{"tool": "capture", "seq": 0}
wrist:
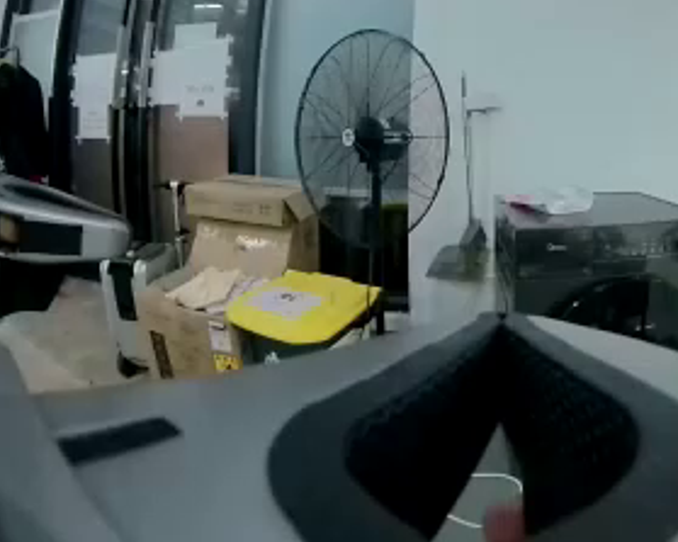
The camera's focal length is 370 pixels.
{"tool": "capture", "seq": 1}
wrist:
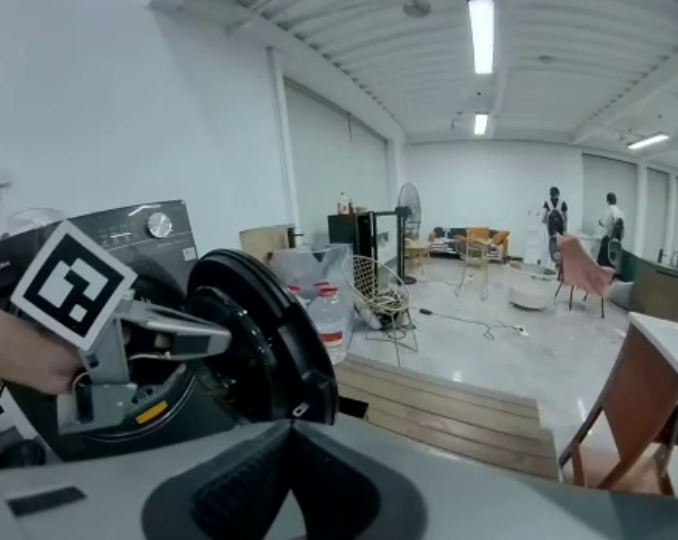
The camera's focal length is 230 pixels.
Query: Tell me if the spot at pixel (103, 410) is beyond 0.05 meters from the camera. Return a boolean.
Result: True
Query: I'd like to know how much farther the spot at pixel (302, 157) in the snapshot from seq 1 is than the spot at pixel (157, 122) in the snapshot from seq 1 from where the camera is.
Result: 1.48 meters.
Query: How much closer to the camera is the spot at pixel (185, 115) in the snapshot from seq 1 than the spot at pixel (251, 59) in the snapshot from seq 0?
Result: 0.73 meters.
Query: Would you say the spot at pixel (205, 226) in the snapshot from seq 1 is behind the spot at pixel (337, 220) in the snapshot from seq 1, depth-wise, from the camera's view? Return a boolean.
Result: False
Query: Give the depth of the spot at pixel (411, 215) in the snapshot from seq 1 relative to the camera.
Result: 3.62 meters.
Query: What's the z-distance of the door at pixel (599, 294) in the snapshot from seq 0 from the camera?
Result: 0.83 meters.
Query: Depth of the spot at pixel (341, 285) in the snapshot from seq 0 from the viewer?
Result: 1.39 meters.
